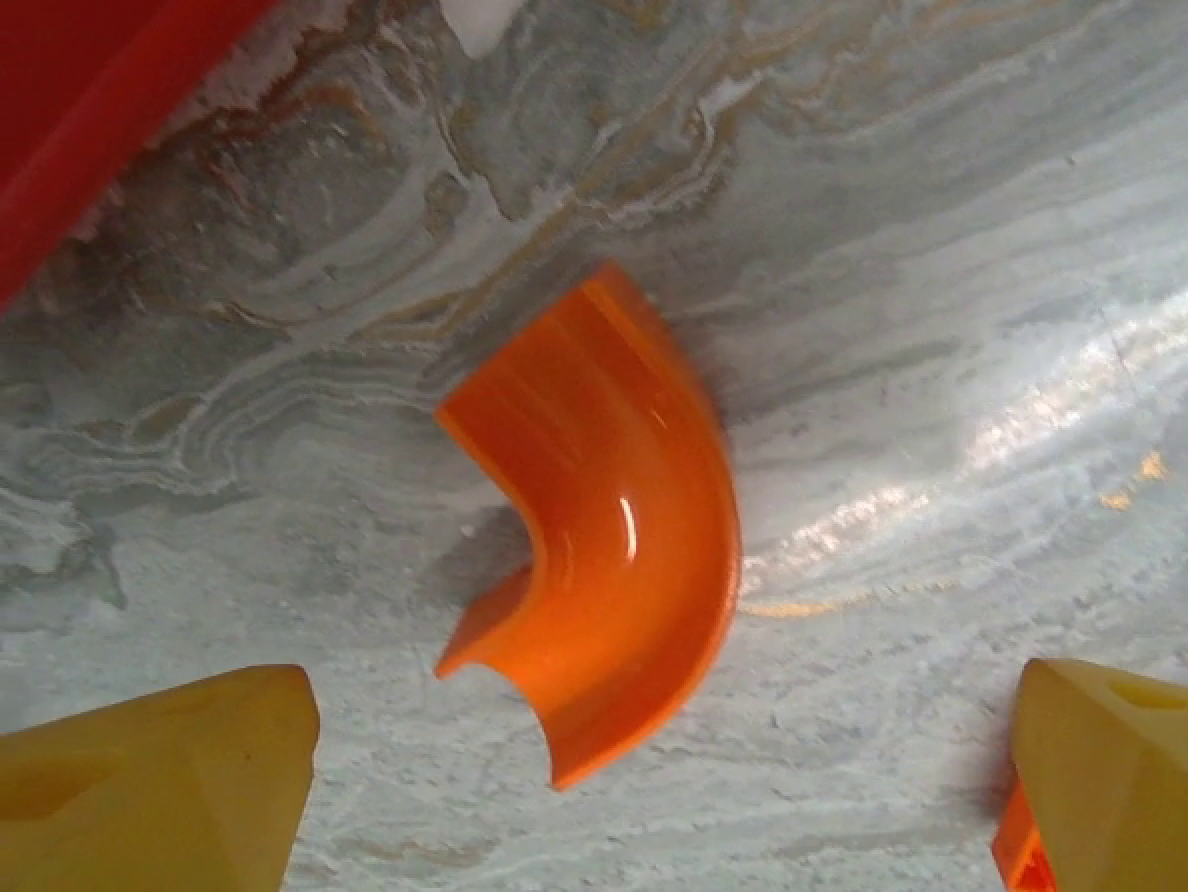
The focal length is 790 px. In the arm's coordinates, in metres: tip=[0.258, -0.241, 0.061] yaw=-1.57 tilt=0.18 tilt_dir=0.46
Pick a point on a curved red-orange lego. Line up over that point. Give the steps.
Curved red-orange lego: at (611, 535)
Where the gripper would land: (676, 576)
Error right in the image ≈ -0.010 m
Error up in the image ≈ 0.008 m
Image right, in the arm's axes = (cos(yaw), sin(yaw)) = (cos(-1.57), sin(-1.57)) = (0.001, -1.000)
Image up, in the arm's axes = (-sin(yaw), cos(yaw)) = (1.000, 0.001)
Move = error right × image right + error up × image up = -0.010 × (0.001, -1.000) + 0.008 × (1.000, 0.001) = (0.008, 0.010) m
Target = tip + move = (0.258, -0.241) + (0.008, 0.010) = (0.266, -0.231) m
Length of the move = √(0.008² + 0.010²) = 0.013 m
Lined up to begin with (within 0.02 m)? 0.013 < 0.02, so yes
